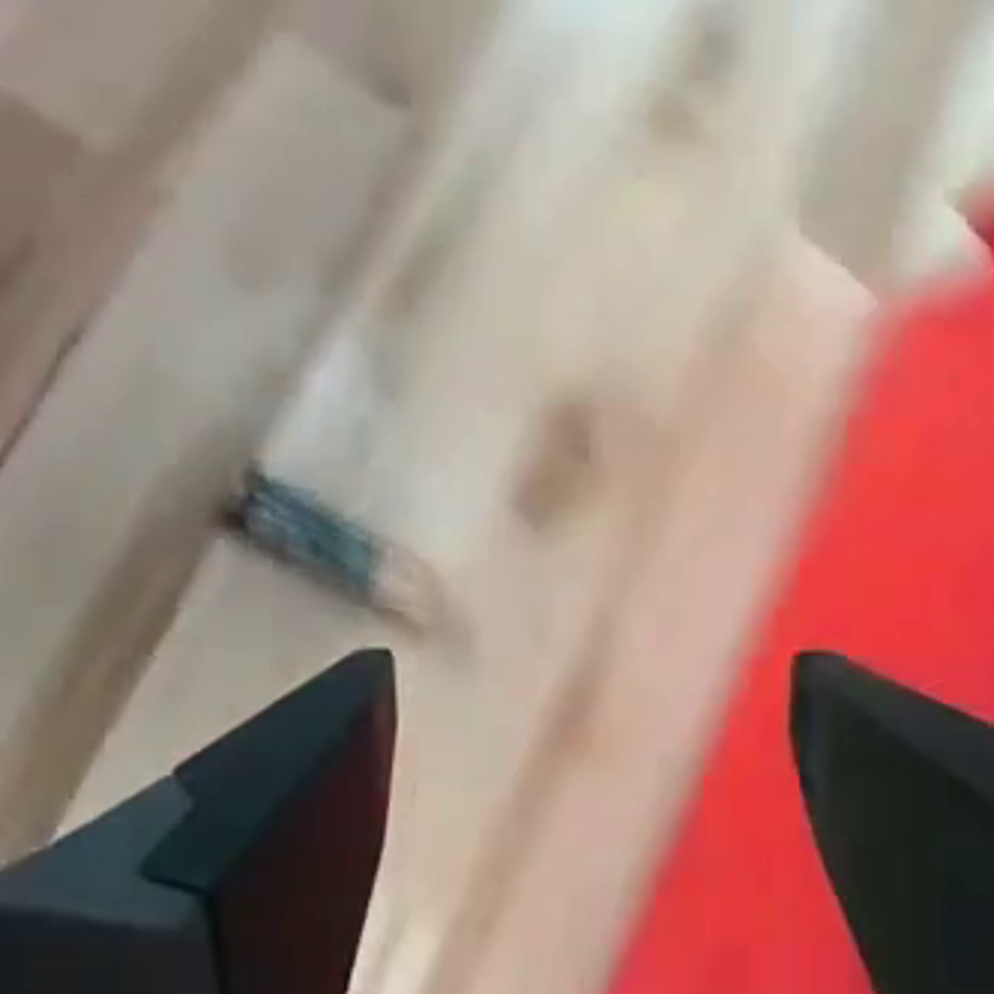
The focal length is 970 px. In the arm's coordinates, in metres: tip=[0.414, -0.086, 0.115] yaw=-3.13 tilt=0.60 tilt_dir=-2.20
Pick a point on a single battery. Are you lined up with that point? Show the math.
Single battery: at (315, 537)
Spot straight below the gripper: (365, 675)
Error right in the image ~ -0.013 m
Error up in the image ~ 0.031 m
Image right, in the arm's axes = (cos(yaw), sin(yaw)) = (cos(-3.13), sin(-3.13)) = (-1.000, -0.012)
Image up, in the arm's axes = (-sin(yaw), cos(yaw)) = (0.012, -1.000)
Move = error right * image right + error up * image up = -0.013 * (-1.000, -0.012) + 0.031 * (0.012, -1.000) = (0.013, -0.031) m
New position = tip + move = (0.414, -0.086) + (0.013, -0.031) = (0.427, -0.117) m
Length of the move = sqrt(0.013**2 + (-0.031)**2) = 0.034 m
Lined up (within 0.02 m)? 0.034 >= 0.02, so no
